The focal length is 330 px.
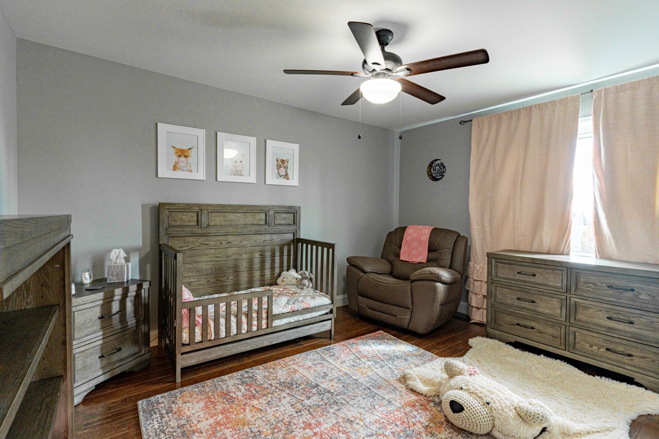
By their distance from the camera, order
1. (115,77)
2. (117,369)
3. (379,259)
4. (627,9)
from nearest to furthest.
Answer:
(627,9), (117,369), (115,77), (379,259)

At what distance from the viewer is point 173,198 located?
9.83ft

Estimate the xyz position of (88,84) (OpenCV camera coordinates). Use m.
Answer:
(-1.89, -1.06, 2.57)

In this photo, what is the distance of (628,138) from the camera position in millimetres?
2723

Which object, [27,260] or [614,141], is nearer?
[27,260]

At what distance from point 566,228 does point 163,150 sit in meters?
3.79

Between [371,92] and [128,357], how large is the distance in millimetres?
2479

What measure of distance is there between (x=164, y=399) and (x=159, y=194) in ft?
5.49

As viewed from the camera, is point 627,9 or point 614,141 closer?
point 627,9

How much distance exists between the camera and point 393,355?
2756 mm

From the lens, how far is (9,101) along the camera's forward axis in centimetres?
216

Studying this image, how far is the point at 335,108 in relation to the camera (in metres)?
3.79

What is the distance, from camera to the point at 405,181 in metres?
4.72

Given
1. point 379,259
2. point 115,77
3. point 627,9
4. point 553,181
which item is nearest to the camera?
point 627,9

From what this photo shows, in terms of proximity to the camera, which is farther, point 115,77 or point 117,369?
point 115,77

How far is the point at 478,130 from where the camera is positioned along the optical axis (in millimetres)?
3795

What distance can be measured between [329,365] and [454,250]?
1.93m

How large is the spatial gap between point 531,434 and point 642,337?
4.18 feet

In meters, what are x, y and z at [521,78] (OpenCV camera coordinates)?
(1.68, -1.24, 2.87)

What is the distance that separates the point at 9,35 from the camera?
2123 millimetres

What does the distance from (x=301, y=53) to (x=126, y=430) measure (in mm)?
2659

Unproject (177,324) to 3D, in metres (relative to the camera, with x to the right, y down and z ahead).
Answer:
(-1.07, 0.73, 2.29)

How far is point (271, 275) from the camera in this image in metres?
3.55
